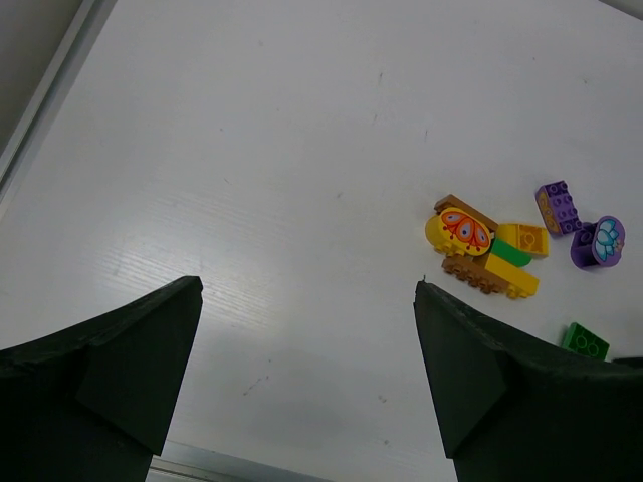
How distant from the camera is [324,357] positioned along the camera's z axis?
15.18 inches

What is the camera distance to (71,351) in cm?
7.7

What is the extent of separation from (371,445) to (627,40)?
64.9 centimetres

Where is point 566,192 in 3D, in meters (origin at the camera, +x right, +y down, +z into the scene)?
(0.288, -0.062, 0.461)

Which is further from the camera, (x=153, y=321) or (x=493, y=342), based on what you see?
(x=153, y=321)

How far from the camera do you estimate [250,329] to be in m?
0.38

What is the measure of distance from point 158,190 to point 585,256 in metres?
0.48

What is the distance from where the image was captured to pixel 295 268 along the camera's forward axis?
39.7cm

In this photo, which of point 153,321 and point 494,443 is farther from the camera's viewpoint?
point 153,321

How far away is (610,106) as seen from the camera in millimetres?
528

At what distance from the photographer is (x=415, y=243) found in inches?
16.86

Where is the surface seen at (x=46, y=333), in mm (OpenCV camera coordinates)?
(-241, 78, 342)

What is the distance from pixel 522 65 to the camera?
1.676 feet

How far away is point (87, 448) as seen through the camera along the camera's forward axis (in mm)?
80

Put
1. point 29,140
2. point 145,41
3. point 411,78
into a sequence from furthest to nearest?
1. point 411,78
2. point 145,41
3. point 29,140

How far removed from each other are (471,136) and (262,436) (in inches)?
15.81

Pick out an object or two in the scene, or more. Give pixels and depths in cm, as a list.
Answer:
- brown plate (471, 272): 40.7 cm

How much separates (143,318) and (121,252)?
0.30m
